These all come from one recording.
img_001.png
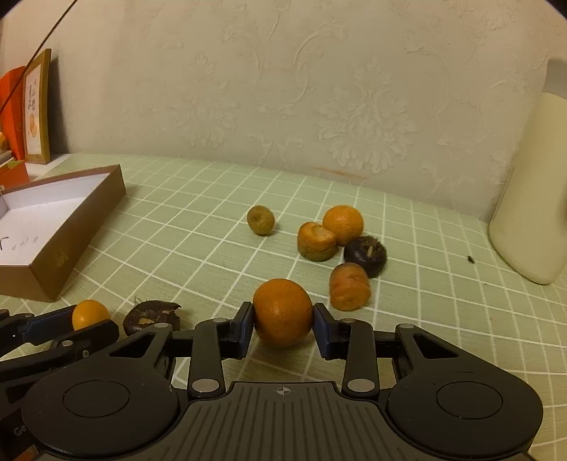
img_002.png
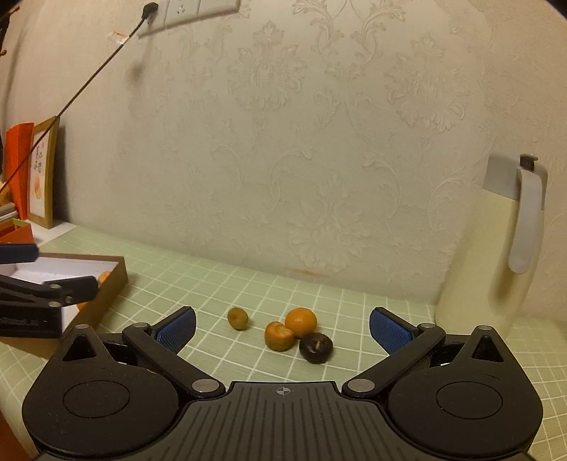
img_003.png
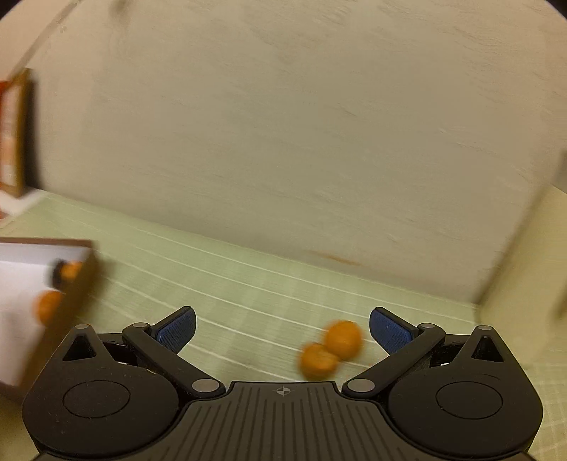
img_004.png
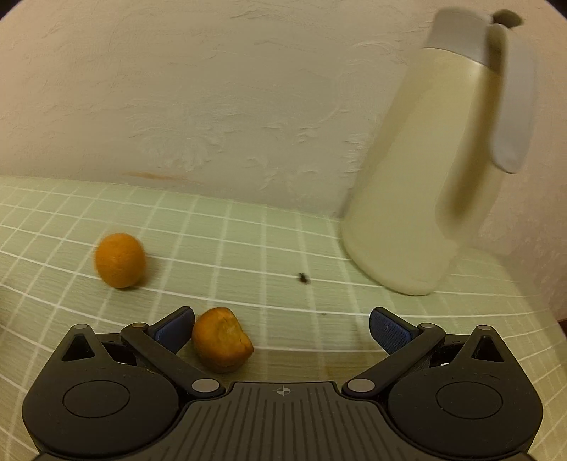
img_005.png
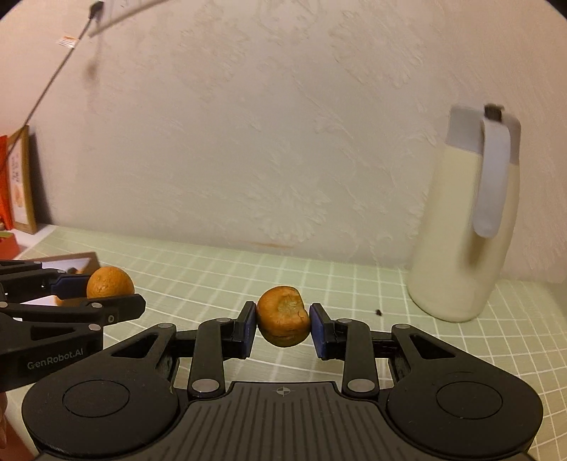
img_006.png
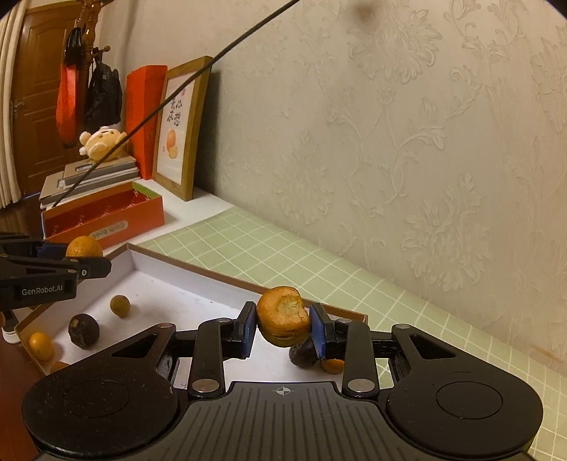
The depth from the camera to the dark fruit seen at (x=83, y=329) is 21.1 centimeters.
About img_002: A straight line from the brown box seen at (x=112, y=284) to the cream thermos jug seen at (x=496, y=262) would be 52.8 centimeters long.
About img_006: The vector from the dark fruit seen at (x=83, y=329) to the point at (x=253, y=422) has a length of 27.5 centimeters.
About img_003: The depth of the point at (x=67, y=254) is 26.0 centimeters.
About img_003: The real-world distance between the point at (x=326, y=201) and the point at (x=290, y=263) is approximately 9.5 centimeters.
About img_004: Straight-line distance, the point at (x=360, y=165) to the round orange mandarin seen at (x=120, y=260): 27.2 centimeters.
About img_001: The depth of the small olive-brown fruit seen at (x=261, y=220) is 25.2 centimeters.
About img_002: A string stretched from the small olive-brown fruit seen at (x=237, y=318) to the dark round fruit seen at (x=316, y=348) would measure 10.5 centimeters.
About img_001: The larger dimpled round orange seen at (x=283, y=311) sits 12.7 centimeters from the camera.
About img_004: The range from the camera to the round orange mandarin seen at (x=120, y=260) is 15.1 centimeters.
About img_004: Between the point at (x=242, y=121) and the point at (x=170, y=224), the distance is 13.4 centimeters.
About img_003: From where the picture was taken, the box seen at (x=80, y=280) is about 22.3 centimeters away.
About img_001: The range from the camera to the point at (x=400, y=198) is 34.0 centimeters.
